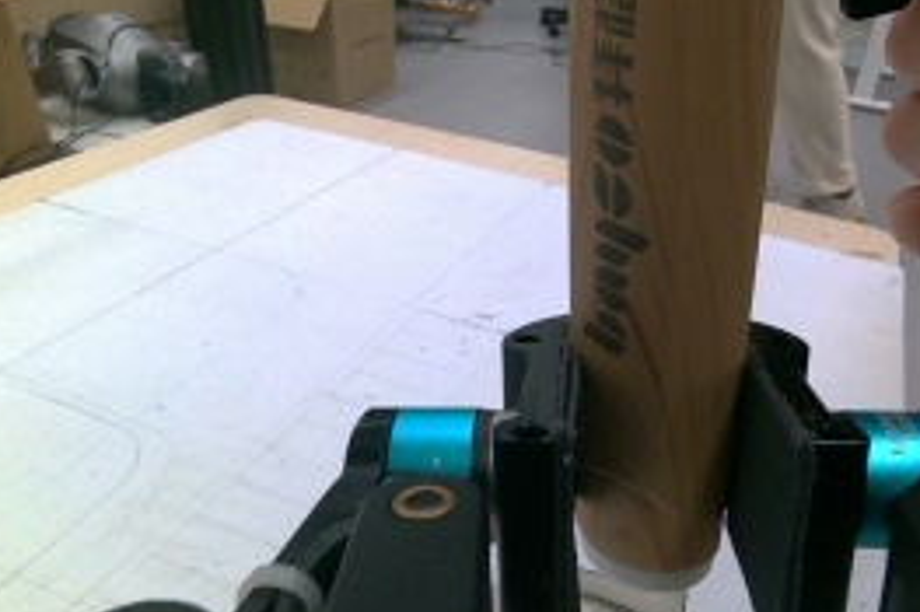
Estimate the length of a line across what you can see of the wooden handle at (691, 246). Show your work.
True size ≈ 2.2 cm
Edges: (572, 238), (757, 251)
Size in pixels = √((757 - 572)² + (251 - 238)²) = 185 px
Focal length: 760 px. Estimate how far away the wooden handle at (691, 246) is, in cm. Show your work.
Distance = focal length · true size / size in pixels = 760 · 2.2 / 185 = 9.0 cm
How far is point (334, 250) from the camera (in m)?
0.436
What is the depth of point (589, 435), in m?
0.098
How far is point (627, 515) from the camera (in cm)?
9.9
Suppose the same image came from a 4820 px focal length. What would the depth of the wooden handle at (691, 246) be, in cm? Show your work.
Distance = focal length · true size / size in pixels = 4820 · 2.2 / 185 = 57.3 cm
